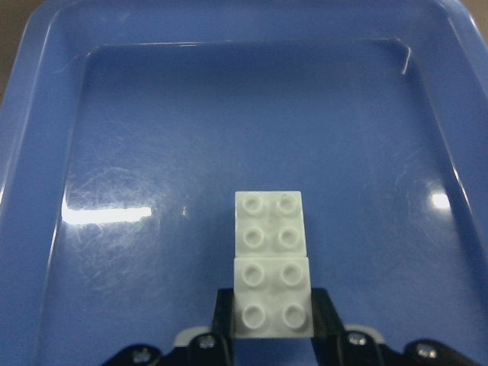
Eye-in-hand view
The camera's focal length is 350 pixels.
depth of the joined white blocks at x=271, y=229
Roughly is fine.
The camera is 16 centimeters from the joined white blocks at x=271, y=229.
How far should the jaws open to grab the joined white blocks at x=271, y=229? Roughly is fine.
My estimate is 3 centimeters.
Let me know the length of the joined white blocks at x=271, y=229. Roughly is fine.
Looks like 6 centimeters.
